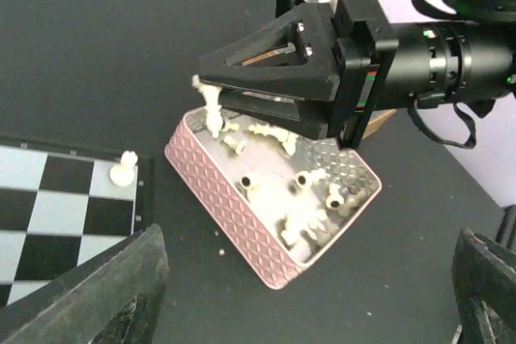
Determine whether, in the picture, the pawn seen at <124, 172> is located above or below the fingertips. Above.
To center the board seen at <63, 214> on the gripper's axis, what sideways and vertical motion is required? Left: 17.3 cm, down: 9.8 cm.
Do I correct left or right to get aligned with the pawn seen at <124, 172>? Left.
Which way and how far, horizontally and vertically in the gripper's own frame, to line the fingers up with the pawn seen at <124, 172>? Left: 14.7 cm, down: 9.1 cm.
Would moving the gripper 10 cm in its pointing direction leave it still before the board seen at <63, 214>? Yes.
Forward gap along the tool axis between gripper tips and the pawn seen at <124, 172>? Approx. 17.4 cm.
